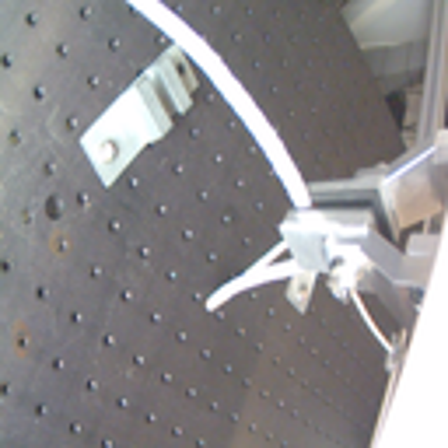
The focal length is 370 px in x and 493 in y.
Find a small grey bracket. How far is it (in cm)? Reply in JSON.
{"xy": [141, 117], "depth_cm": 23.1}
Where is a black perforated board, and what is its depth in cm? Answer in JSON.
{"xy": [106, 337], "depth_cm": 23.3}
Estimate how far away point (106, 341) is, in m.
0.233
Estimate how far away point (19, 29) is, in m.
0.195
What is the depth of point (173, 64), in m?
0.254
